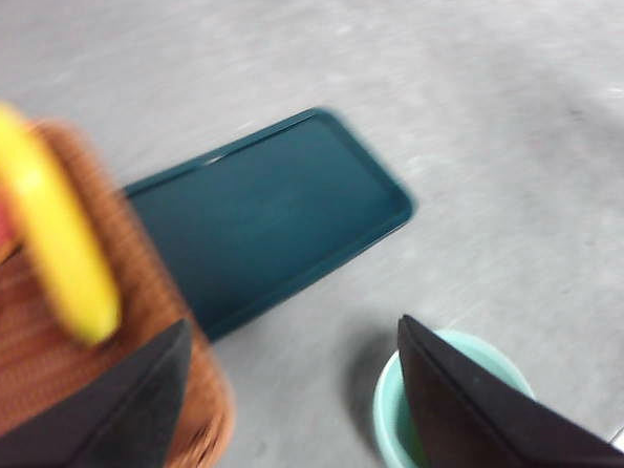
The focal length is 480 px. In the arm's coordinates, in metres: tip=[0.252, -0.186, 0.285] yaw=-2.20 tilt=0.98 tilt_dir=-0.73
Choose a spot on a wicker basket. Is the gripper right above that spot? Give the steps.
Wicker basket: pixel (28, 365)
Where the gripper would land: below the image
Gap right in the image ≈ -0.156 m
Gap up in the image ≈ 0.063 m
Image right, in the arm's axes = (cos(yaw), sin(yaw)) = (cos(-2.20), sin(-2.20)) = (-0.589, -0.808)
Image up, in the arm's axes = (-sin(yaw), cos(yaw)) = (0.808, -0.589)
Move = gap right * image right + gap up * image up = -0.156 * (-0.589, -0.808) + 0.063 * (0.808, -0.589) = (0.143, 0.089) m
Goal = tip + move = (0.252, -0.186) + (0.143, 0.089) = (0.395, -0.097) m
Length of the move = sqrt(0.143^2 + 0.089^2) = 0.168 m
Lined up (within 0.02 m)? 0.168 >= 0.02, so no
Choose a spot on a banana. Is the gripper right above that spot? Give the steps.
Banana: pixel (65, 253)
Where the gripper would land: below the image
Gap right in the image ≈ -0.139 m
Gap up in the image ≈ 0.130 m
Image right, in the arm's axes = (cos(yaw), sin(yaw)) = (cos(-2.20), sin(-2.20)) = (-0.589, -0.808)
Image up, in the arm's axes = (-sin(yaw), cos(yaw)) = (0.808, -0.589)
Move = gap right * image right + gap up * image up = -0.139 * (-0.589, -0.808) + 0.130 * (0.808, -0.589) = (0.187, 0.036) m
Goal = tip + move = (0.252, -0.186) + (0.187, 0.036) = (0.439, -0.150) m
Length of the move = sqrt(0.187^2 + 0.036^2) = 0.190 m
Lined up (within 0.02 m)? 0.190 >= 0.02, so no
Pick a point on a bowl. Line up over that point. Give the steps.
Bowl: pixel (396, 435)
Where the gripper would land: below the image
Gap right in the image ≈ 0.113 m
Gap up in the image ≈ 0.027 m
Image right, in the arm's axes = (cos(yaw), sin(yaw)) = (cos(-2.20), sin(-2.20)) = (-0.589, -0.808)
Image up, in the arm's axes = (-sin(yaw), cos(yaw)) = (0.808, -0.589)
Move = gap right * image right + gap up * image up = 0.113 * (-0.589, -0.808) + 0.027 * (0.808, -0.589) = (-0.045, -0.107) m
Goal = tip + move = (0.252, -0.186) + (-0.045, -0.107) = (0.207, -0.293) m
Length of the move = sqrt((-0.045)^2 + (-0.107)^2) = 0.116 m
Lined up to begin with (within 0.02 m)? 0.116 >= 0.02, so no
